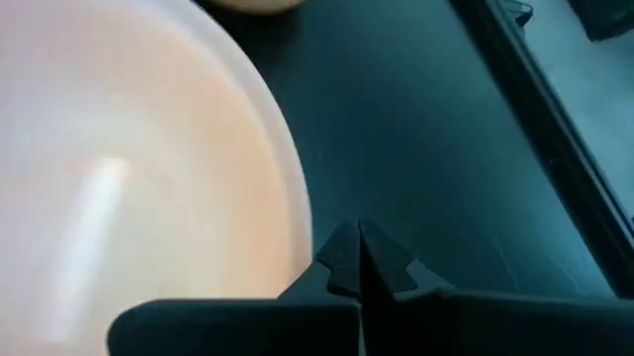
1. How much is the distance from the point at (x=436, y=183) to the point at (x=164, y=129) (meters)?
About 0.166 m, straight-line.
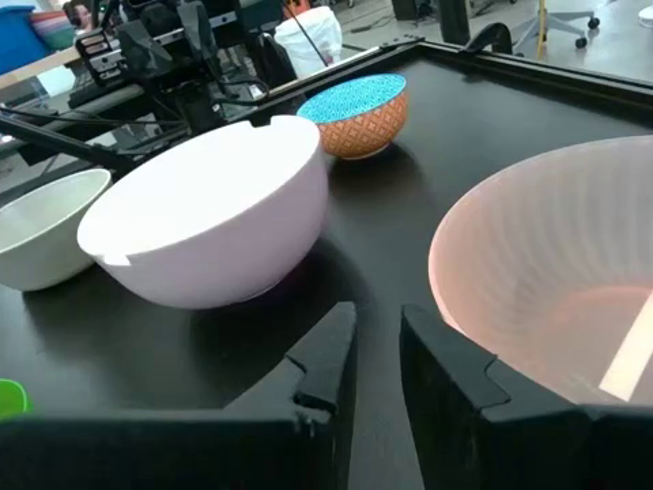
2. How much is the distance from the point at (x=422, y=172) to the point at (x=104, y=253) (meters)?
About 0.285 m, straight-line.
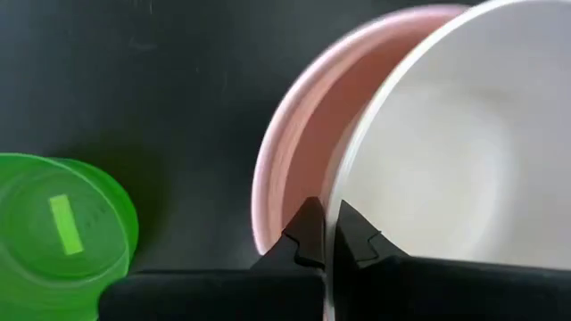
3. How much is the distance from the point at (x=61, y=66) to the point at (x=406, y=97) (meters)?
About 0.197 m, straight-line.
